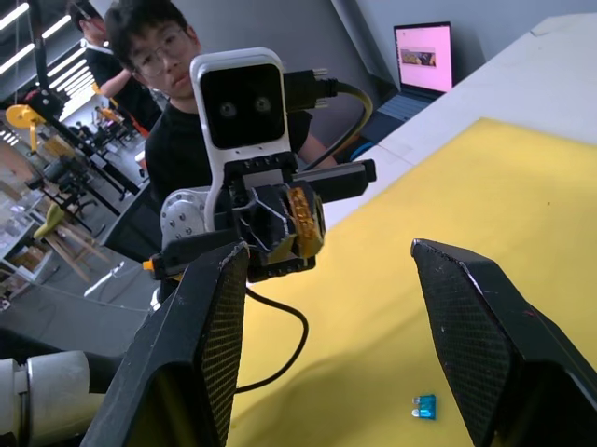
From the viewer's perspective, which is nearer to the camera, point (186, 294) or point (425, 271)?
point (186, 294)

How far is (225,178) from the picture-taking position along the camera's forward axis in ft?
0.64

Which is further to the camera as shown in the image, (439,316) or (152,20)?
(152,20)

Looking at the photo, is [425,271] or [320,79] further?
[320,79]

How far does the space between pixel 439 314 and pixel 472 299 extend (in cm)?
2.0

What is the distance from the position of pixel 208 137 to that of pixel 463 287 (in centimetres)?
16.1

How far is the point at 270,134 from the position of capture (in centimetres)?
20.6

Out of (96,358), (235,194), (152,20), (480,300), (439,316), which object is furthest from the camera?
(152,20)

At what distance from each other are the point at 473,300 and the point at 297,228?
0.06 meters

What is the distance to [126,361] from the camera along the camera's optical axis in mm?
60

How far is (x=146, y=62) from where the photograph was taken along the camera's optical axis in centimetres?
82.2

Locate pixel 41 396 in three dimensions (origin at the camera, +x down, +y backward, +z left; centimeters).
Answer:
(13.7, -28.4, 20.4)

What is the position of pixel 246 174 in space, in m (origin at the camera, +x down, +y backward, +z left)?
(-0.025, -0.189, 0.027)

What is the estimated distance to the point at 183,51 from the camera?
0.83 meters

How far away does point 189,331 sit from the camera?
0.06m

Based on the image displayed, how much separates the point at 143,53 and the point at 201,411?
0.91m

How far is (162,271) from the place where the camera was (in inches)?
6.89

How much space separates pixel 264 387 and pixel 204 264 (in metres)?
0.37

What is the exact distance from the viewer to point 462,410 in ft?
0.25

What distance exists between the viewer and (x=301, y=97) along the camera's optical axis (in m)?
0.21

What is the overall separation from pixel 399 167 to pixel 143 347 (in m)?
0.59

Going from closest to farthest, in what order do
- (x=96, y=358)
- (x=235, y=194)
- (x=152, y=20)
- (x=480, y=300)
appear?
(x=480, y=300) < (x=235, y=194) < (x=96, y=358) < (x=152, y=20)

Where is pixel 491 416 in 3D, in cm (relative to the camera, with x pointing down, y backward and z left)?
(3.5, -6.5, -3.4)
